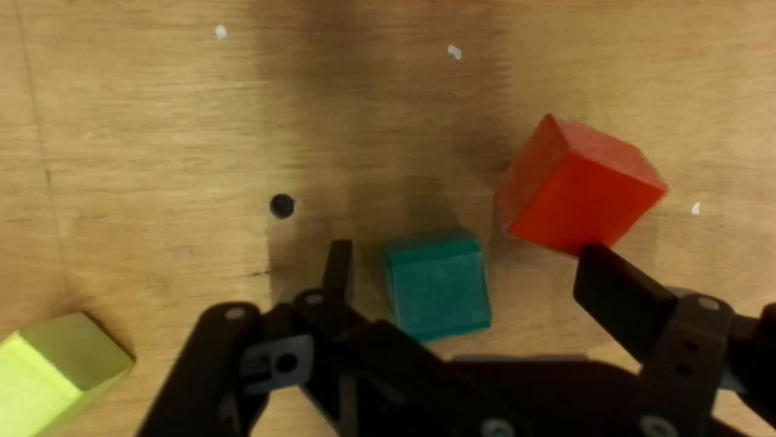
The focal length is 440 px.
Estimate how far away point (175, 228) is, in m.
0.16
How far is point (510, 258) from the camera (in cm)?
17.8
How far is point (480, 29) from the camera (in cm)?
16.2
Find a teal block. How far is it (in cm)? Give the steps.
Pixel: (439, 291)
Edges: (388, 295), (484, 276)
Apparent span = √((484 − 388)² + (295 − 276)²) = 98 px
Real span ≈ 3.2 cm
Depth = focal length × real span ÷ apparent span = 440 × 3.2 ÷ 98 = 14.4 cm
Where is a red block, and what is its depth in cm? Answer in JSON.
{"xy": [585, 188], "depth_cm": 13.0}
